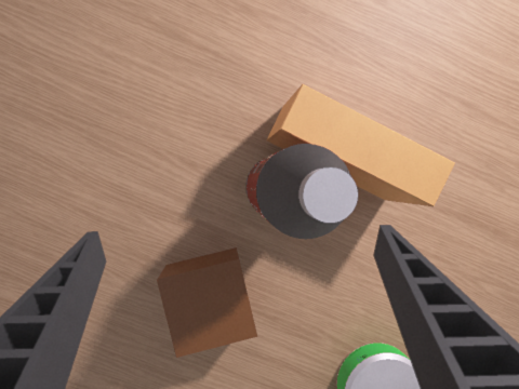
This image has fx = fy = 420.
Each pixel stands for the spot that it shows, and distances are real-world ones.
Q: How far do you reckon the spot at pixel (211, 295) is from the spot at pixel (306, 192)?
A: 18.6cm.
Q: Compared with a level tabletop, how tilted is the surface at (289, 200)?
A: 64°.
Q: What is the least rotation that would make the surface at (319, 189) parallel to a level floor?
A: 0°.
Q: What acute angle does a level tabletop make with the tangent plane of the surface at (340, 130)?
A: 0°.
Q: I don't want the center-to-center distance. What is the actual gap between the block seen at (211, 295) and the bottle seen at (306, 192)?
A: 4.3cm.
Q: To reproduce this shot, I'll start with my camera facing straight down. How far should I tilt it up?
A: 6°.
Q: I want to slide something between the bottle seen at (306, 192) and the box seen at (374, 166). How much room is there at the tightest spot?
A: 0.5cm.
